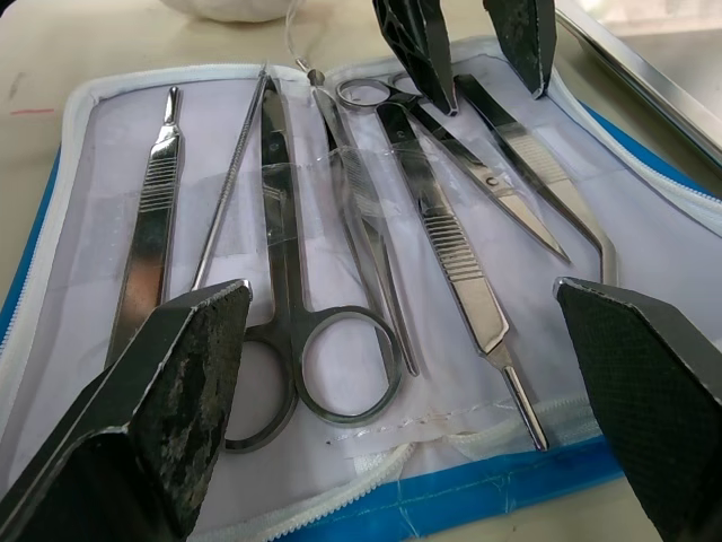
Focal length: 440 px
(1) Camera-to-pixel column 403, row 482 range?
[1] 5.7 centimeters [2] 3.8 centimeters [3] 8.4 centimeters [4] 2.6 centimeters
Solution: [3] 8.4 centimeters
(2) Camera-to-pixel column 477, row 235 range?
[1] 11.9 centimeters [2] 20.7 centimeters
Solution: [1] 11.9 centimeters
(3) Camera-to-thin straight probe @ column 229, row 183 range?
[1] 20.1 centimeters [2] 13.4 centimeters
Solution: [2] 13.4 centimeters
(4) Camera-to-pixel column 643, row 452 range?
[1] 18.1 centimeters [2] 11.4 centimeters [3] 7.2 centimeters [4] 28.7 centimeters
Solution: [3] 7.2 centimeters
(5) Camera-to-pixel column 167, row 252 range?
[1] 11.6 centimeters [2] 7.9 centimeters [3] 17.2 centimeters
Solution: [1] 11.6 centimeters
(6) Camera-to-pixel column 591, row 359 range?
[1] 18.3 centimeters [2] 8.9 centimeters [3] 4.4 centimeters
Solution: [2] 8.9 centimeters
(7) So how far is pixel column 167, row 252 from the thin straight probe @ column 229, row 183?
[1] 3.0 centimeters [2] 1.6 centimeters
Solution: [1] 3.0 centimeters
